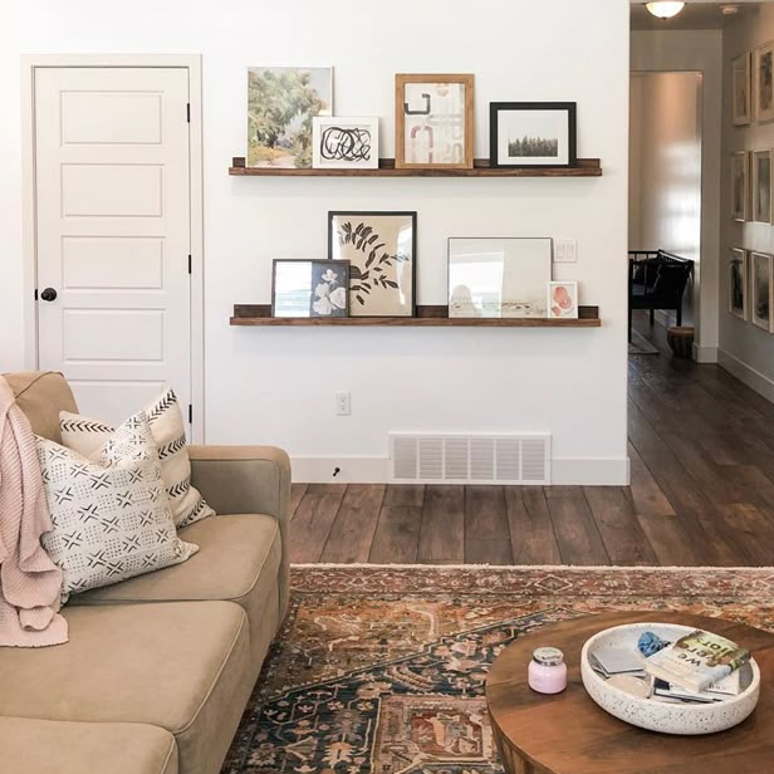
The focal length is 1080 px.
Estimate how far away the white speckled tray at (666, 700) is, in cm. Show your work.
Endpoints: (580, 666), (760, 692)
Real size: about 34.3 cm
Size in the image = sqrt((760 - 580)^2 + (692 - 666)^2) = 182 px
Depth = focal length * real size / size in the image = 1080 * 34.3 / 182 = 203.5 cm
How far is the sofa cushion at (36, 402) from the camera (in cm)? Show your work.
Endpoints: (26, 371), (59, 442)
Real size: about 21.1 cm
Size in the image = sqrt((59 - 26)^2 + (442 - 371)^2) = 78 px
Depth = focal length * real size / size in the image = 1080 * 21.1 / 78 = 292.2 cm
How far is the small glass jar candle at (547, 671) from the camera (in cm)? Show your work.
Endpoints: (547, 646), (547, 695)
Real size: about 10.0 cm
Size in the image = 695 - 646 = 49 px
Depth = focal length * real size / size in the image = 1080 * 10.0 / 49 = 220.4 cm
